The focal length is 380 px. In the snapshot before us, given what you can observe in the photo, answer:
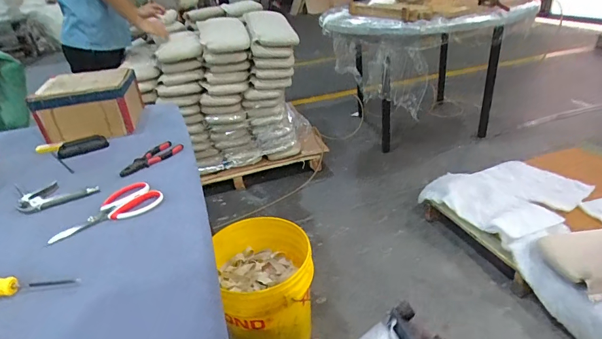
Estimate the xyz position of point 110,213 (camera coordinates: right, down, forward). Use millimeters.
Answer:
(-337, 77, 667)

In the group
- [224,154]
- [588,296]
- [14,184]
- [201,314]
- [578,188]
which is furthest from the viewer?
[224,154]

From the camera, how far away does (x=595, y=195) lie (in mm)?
1504

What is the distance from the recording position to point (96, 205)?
2.308ft

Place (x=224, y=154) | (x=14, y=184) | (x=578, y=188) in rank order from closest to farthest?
(x=14, y=184)
(x=578, y=188)
(x=224, y=154)

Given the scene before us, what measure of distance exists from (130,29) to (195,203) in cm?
176.7

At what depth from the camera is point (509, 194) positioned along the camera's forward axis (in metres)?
1.544

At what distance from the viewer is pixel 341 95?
9.198 ft

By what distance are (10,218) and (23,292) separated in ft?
0.775

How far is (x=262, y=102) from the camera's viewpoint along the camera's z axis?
200.3 centimetres

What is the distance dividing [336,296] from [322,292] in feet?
0.190

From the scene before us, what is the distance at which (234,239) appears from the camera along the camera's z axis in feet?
4.067

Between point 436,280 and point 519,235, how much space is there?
329 mm

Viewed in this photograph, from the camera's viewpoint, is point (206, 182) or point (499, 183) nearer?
point (499, 183)

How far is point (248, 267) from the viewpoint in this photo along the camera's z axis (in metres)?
1.209

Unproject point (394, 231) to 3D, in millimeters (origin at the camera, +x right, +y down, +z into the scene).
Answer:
(420, 278, 1699)

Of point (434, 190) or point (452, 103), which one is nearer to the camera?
point (434, 190)

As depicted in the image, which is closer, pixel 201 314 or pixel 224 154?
pixel 201 314

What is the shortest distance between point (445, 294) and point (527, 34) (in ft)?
4.575

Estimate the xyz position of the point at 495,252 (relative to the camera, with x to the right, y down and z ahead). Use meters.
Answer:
(0.688, 0.293, 1.338)

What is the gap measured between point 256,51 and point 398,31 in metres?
0.672

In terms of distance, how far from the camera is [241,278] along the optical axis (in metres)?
1.162

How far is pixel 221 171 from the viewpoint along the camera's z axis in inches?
85.14
